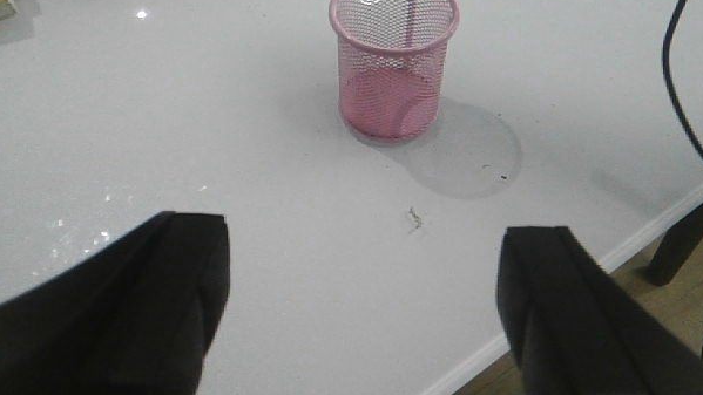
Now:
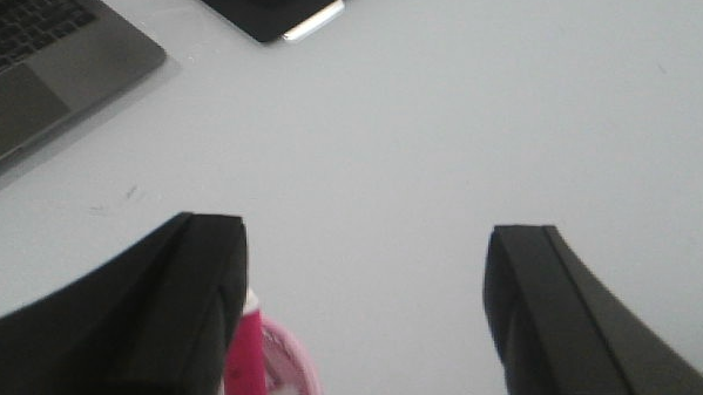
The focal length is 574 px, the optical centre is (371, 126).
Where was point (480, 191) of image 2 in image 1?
[547, 6]
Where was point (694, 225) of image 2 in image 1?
[683, 46]
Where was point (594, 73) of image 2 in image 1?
out of view
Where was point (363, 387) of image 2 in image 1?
[454, 78]
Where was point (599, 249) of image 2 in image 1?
[617, 46]
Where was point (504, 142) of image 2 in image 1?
out of view
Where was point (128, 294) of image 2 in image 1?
on the gripper
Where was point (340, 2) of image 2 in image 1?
out of view
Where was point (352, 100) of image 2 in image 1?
out of view
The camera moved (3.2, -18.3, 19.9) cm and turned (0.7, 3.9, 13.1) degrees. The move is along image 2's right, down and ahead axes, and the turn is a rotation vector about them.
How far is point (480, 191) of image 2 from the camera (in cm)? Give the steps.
Same point in image 1: (547, 6)
Lens distortion: small
Without the rotation = (547, 6) rotated by (-0.7, -3.9, -13.1) degrees = (475, -16)
Shift in y = -16 - 191 = -207 px
Pixels from centre = -16 - 126 = -142 px
Depth = (focal length × move down - pixels from centre × move ahead) / shift = (574 × (-18.3) - (-142) × 19.9) / (-207) = (-10504.2 - (-2825.8)) / (-207) = -7678.4 / (-207) = 37.1 cm
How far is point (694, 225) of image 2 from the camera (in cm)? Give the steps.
Same point in image 1: (683, 46)
Lens distortion: small
Without the rotation = (683, 46) rotated by (-0.7, -3.9, -13.1) degrees = (610, -6)
Shift in y = -6 - 225 = -231 px
Pixels from centre = -6 - 126 = -132 px
Depth = (focal length × move down - pixels from centre × move ahead) / shift = (574 × (-18.3) - (-132) × 19.9) / (-231) = (-10504.2 - (-2626.8)) / (-231) = -7877.4 / (-231) = 34.1 cm
